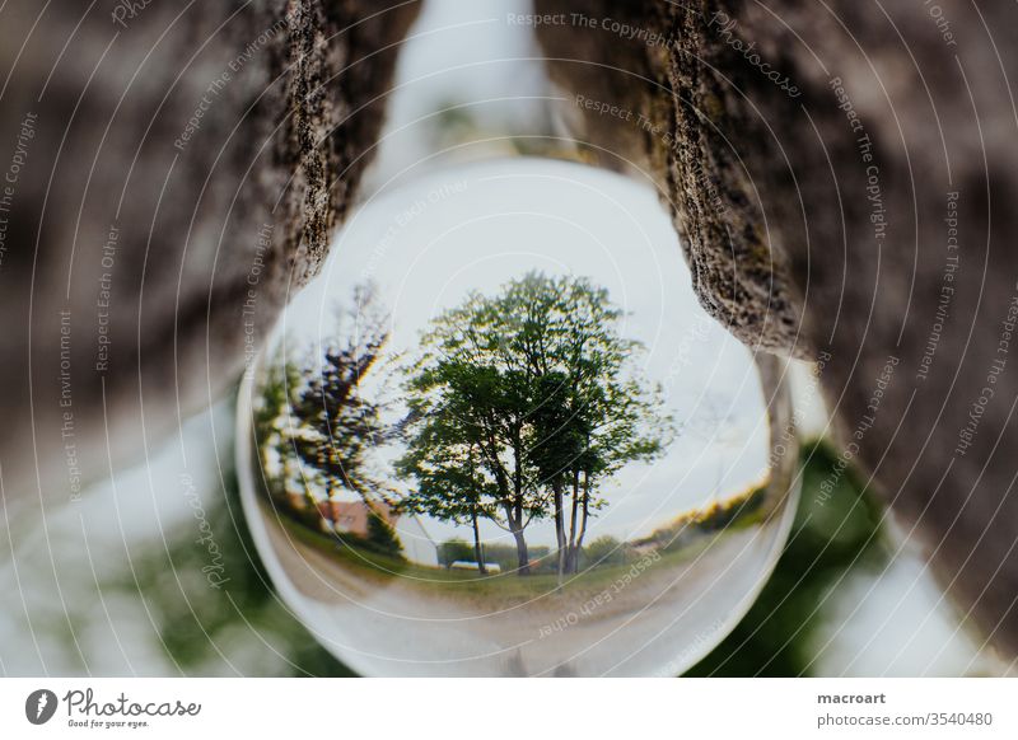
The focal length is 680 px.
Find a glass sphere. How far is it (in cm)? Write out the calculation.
Position in the image: (513, 438)
Edges: (269, 342), (784, 541)
Apparent size = √((784 - 269)² + (541 - 342)²) = 552 px
Actual size ≈ 8.0 cm
Depth = focal length · actual size / apparent size = 680 · 8.0 / 552 = 9.9 cm
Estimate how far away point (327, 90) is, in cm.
9.8
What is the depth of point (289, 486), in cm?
10.0
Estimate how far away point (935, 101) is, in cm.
8.9
